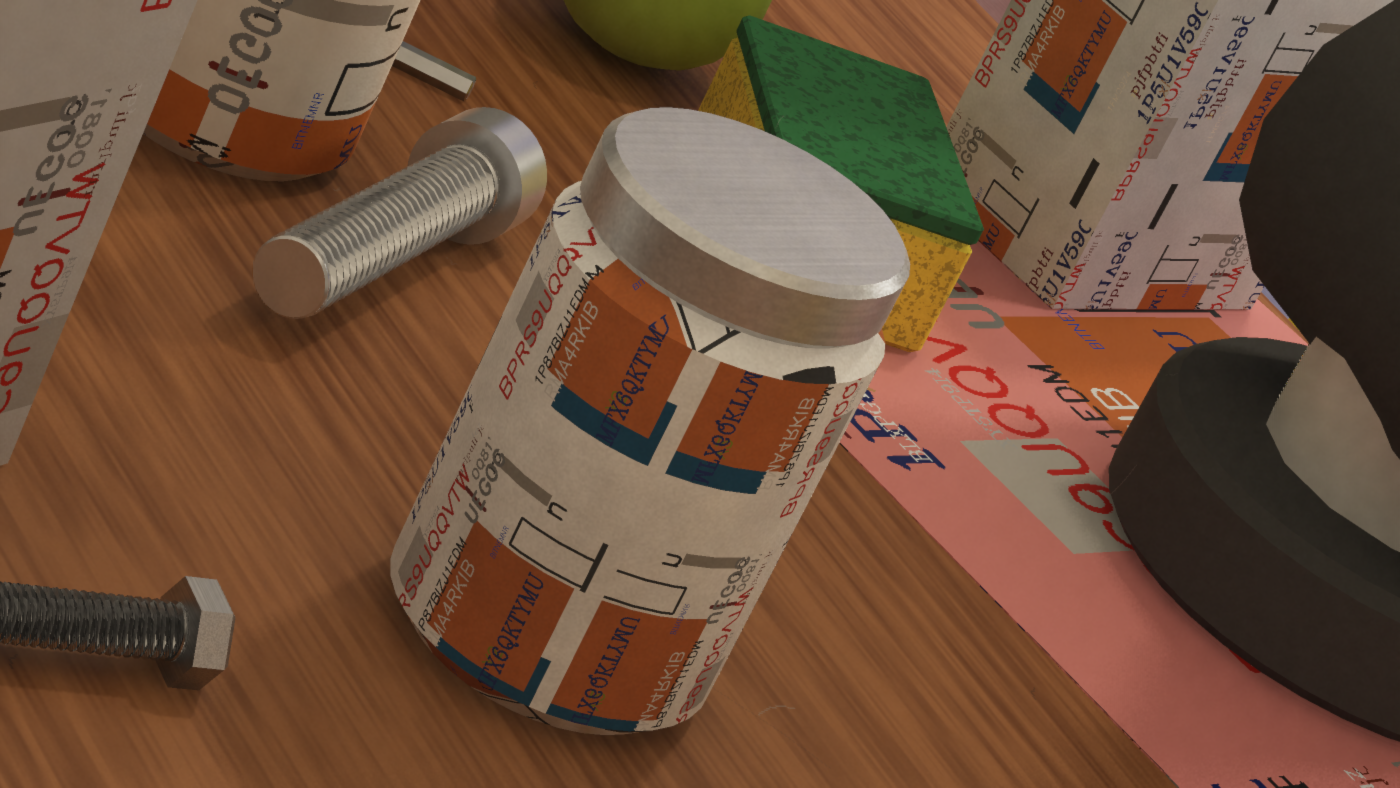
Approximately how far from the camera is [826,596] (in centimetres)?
91.5

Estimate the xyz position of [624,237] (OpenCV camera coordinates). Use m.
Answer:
(-0.015, -0.030, 0.777)

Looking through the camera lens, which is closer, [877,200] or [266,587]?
[266,587]

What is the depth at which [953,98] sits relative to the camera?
3.980ft

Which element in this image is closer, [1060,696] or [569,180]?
[1060,696]

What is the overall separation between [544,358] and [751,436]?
4.4cm

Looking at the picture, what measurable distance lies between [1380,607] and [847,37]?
1.079ft

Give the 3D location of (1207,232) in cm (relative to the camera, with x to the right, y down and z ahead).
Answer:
(14.2, -4.5, 112.9)

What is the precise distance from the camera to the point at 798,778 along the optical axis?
0.84m

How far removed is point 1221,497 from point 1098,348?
133mm

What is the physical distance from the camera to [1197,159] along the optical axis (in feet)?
3.62

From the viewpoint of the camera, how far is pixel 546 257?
0.79m

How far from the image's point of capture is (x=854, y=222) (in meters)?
0.81

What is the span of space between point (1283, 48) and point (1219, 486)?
0.17m

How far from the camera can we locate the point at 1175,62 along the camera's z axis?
1074 mm

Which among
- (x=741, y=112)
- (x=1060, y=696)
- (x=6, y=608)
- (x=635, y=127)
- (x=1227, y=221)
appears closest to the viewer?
(x=6, y=608)

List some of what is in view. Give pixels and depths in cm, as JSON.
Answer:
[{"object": "bolt", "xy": [408, 213], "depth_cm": 93.7}]

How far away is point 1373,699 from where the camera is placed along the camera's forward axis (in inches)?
37.94
